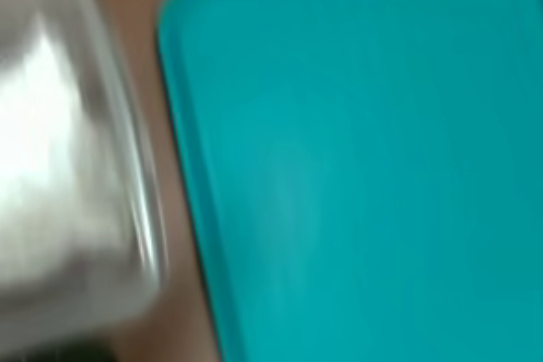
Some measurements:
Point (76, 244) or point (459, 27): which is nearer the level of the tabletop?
point (459, 27)
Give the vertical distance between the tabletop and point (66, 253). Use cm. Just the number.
2.1
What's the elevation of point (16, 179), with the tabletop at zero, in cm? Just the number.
3.8
